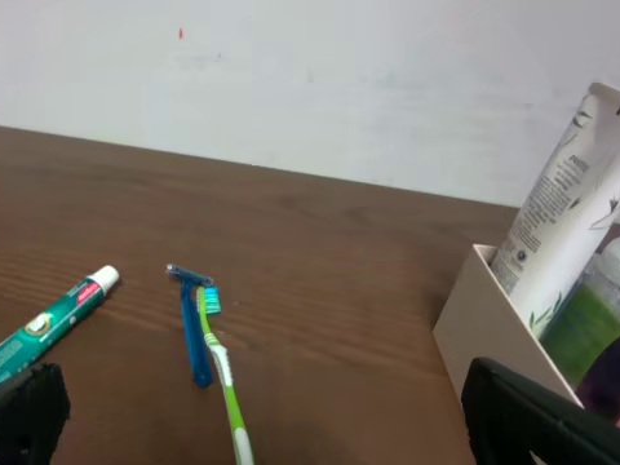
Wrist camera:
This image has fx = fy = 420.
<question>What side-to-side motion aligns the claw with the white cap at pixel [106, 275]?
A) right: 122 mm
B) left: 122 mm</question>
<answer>B</answer>
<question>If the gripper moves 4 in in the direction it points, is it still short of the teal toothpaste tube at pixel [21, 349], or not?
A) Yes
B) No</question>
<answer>A</answer>
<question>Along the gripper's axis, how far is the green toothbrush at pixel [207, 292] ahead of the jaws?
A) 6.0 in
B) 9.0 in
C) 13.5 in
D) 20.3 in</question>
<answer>B</answer>
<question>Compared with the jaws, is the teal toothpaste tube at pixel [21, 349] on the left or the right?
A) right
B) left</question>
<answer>B</answer>
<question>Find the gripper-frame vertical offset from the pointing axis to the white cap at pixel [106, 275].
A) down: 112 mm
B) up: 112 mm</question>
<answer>A</answer>
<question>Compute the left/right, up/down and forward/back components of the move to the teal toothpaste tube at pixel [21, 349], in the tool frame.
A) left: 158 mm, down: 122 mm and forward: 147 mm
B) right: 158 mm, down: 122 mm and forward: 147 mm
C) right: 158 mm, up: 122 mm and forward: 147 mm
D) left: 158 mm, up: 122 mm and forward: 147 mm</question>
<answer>A</answer>
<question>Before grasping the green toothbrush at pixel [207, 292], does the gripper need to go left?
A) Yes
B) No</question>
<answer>A</answer>
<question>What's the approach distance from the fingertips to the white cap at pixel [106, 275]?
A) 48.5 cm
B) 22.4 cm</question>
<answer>B</answer>
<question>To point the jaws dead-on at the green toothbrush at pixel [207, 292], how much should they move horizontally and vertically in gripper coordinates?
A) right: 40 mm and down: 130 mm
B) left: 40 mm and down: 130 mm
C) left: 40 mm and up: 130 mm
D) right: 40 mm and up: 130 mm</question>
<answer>B</answer>
